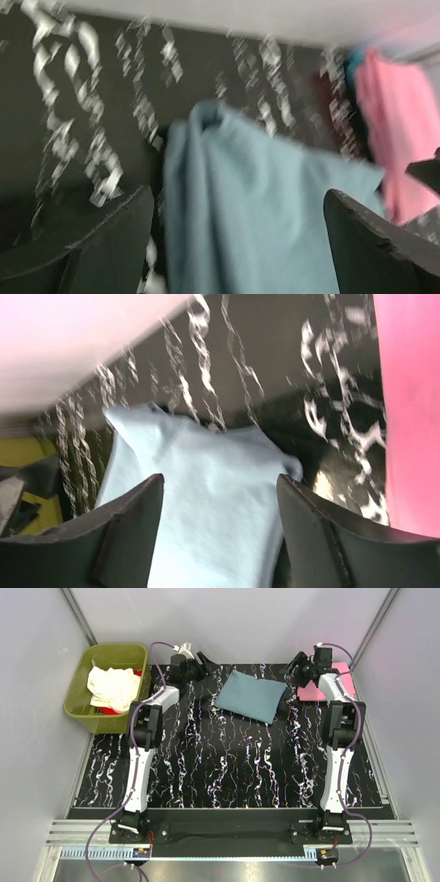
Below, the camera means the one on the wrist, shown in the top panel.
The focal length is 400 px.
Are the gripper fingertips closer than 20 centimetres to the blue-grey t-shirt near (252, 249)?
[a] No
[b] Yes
[b]
